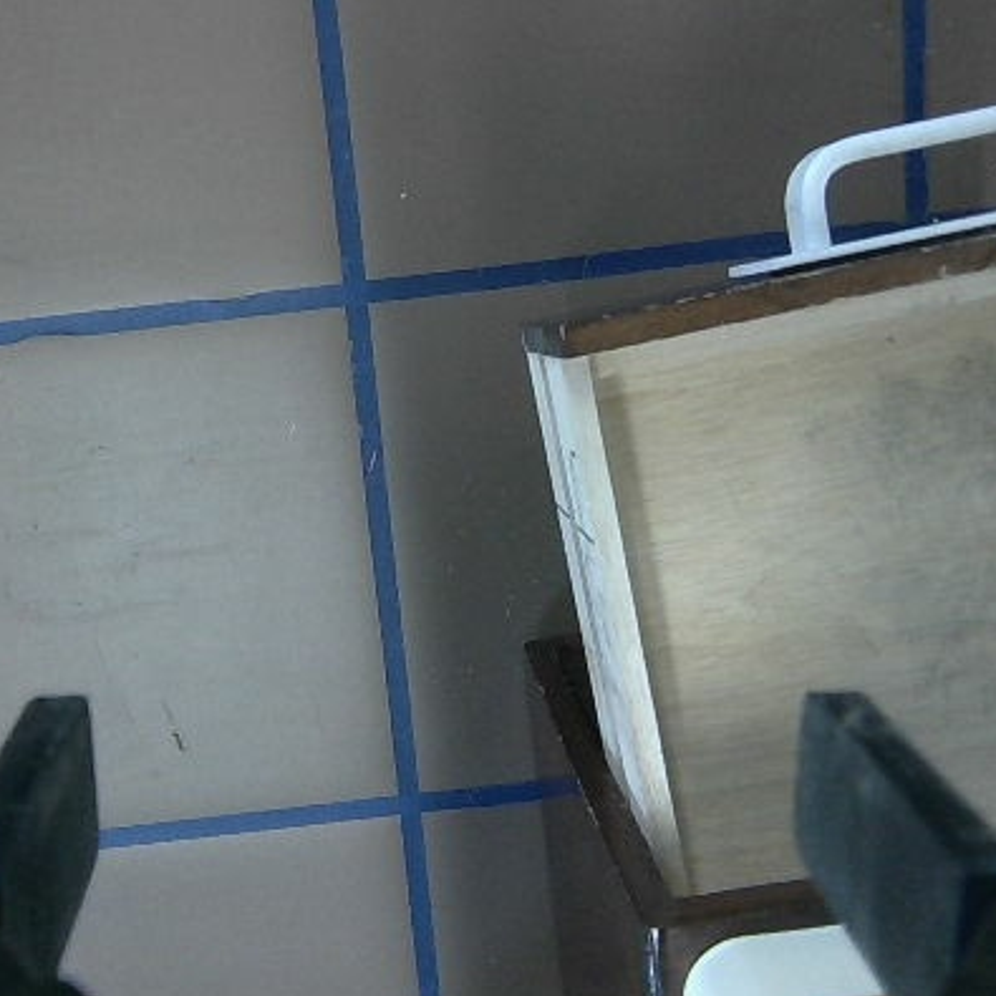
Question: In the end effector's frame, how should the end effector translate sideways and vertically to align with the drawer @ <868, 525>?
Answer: It's 15.3 cm right and 4.6 cm down.

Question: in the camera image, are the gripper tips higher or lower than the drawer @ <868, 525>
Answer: The gripper tips are lower in the camera image.

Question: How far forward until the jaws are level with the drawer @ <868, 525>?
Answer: The drawer @ <868, 525>: 23.5 cm.

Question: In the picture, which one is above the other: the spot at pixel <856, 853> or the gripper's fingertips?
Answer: In the picture, the gripper's fingertips are above the spot at pixel <856, 853>.

